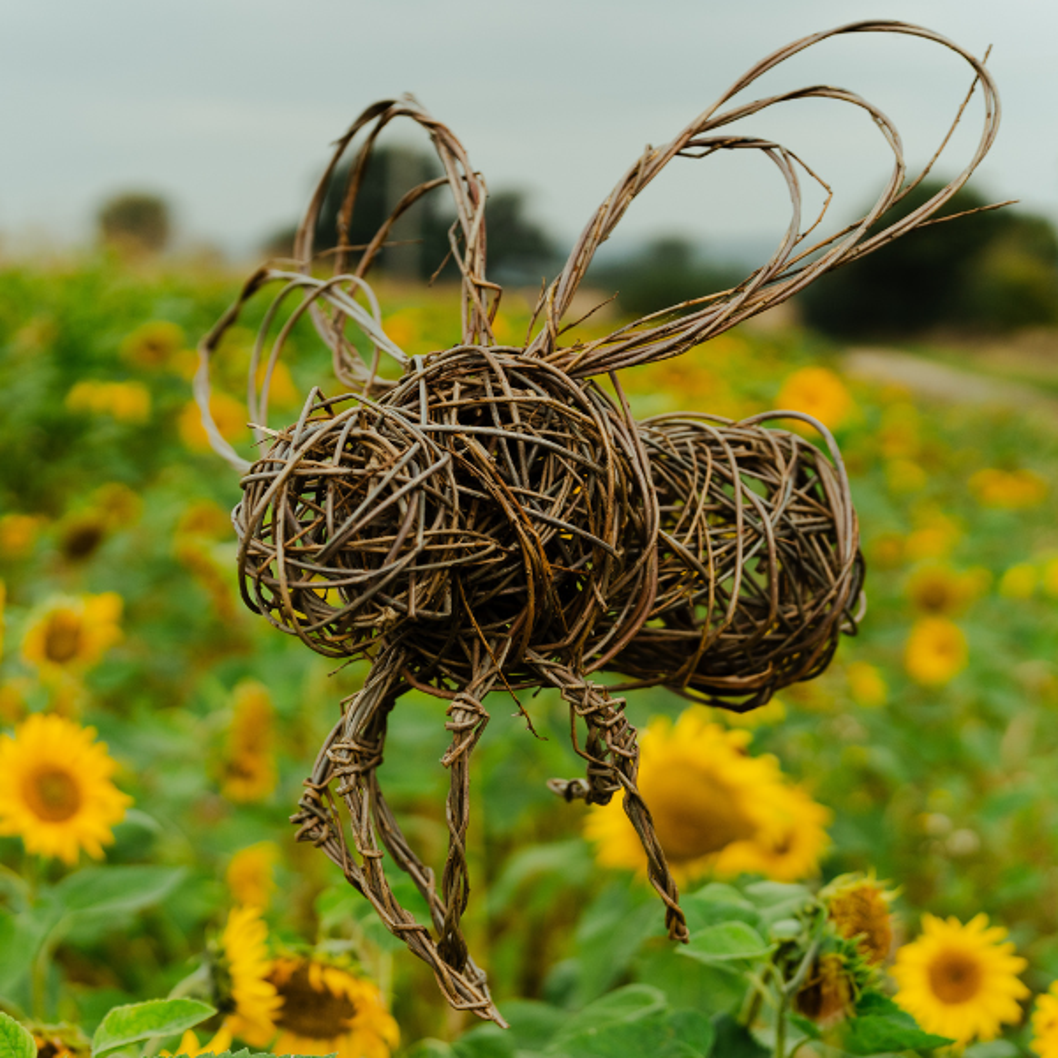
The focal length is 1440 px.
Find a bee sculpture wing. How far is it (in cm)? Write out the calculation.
Pixel: (794, 240)
Opposite edges: (533, 353), (984, 67)
Span in the image = √((984 - 533)² + (353 - 67)²) = 534 px
True span ≈ 39.3 cm
Distance = focal length × true span / span in the image = 1440 × 39.3 / 534 = 106.0 cm
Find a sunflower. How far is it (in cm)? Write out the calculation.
Pixel: (688, 796)
Opposite edges: (602, 863), (748, 741)
Span in the image = √((748 - 602)² + (863 - 741)²) = 190 px
True span ≈ 22.6 cm
Distance = focal length × true span / span in the image = 1440 × 22.6 / 190 = 171.3 cm
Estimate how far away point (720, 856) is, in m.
1.699
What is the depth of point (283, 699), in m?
2.218
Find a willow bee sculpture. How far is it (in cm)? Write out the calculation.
Pixel: (542, 501)
Opposite edges: (330, 854), (866, 22)
Span in the image = √((866 - 330)² + (854 - 22)²) = 990 px
True span ≈ 70.9 cm
Distance = focal length × true span / span in the image = 1440 × 70.9 / 990 = 103.1 cm
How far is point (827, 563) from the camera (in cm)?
116.6
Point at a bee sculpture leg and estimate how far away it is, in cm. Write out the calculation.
Pixel: (379, 822)
Opposite edges: (348, 702), (461, 1009)
Span in the image = √((461 - 348)² + (1009 - 702)²) = 327 px
True span ≈ 22.7 cm
Distance = focal length × true span / span in the image = 1440 × 22.7 / 327 = 100.0 cm
